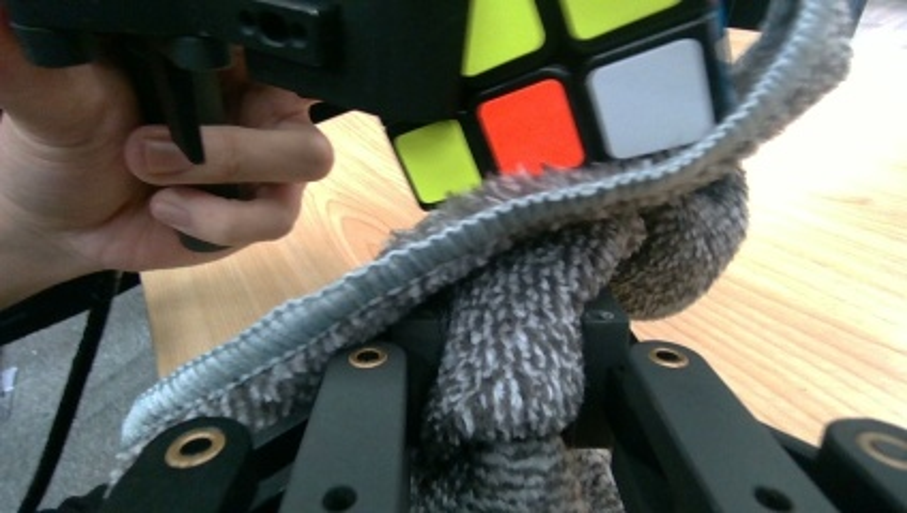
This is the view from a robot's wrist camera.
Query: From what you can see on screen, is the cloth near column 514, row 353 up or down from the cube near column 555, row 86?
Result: down
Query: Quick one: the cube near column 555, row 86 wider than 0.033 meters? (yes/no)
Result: No
